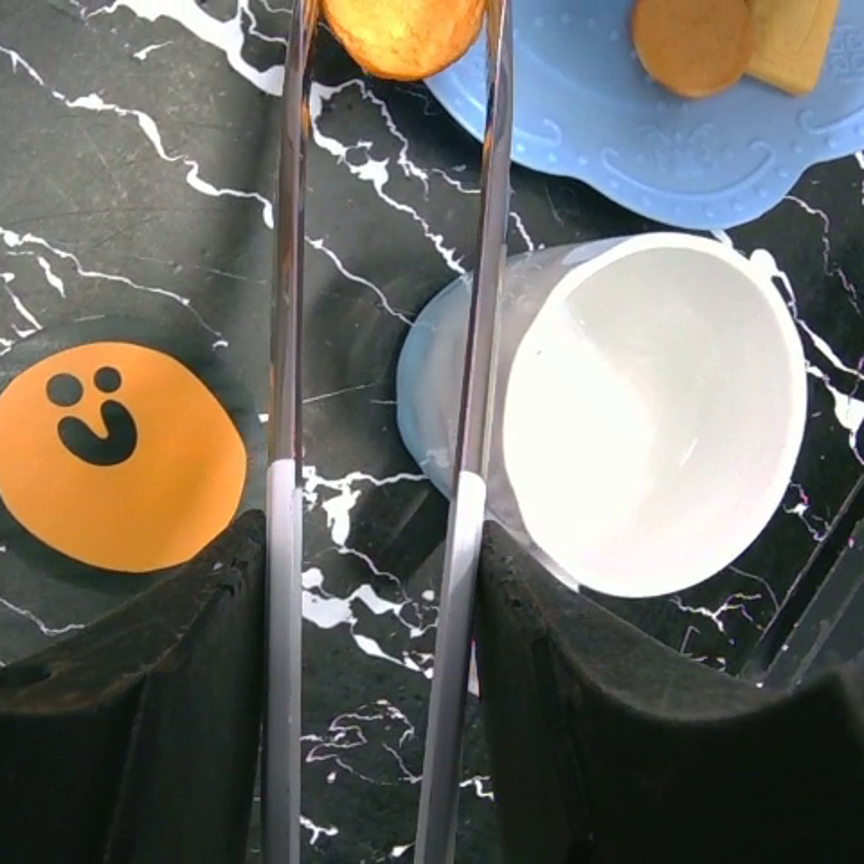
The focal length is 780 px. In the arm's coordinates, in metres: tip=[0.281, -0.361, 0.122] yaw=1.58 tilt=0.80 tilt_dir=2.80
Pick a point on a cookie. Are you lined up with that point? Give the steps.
Cookie: pixel (681, 40)
Spot straight below the gripper: (267, 455)
Gap right in the picture ≈ 0.138 m
Gap up in the picture ≈ 0.135 m
Picture right, in the arm's axes = (cos(yaw), sin(yaw)) = (cos(1.58), sin(1.58)) = (-0.009, 1.000)
Picture up, in the arm's axes = (-sin(yaw), cos(yaw)) = (-1.000, -0.009)
Move = gap right * picture right + gap up * picture up = 0.138 * (-0.009, 1.000) + 0.135 * (-1.000, -0.009) = (-0.136, 0.137) m
Target = tip + move = (0.281, -0.361) + (-0.136, 0.137) = (0.145, -0.224) m
Length of the move = sqrt((-0.136)^2 + 0.137^2) = 0.193 m
Lined up (within 0.02 m)? 0.193 >= 0.02, so no
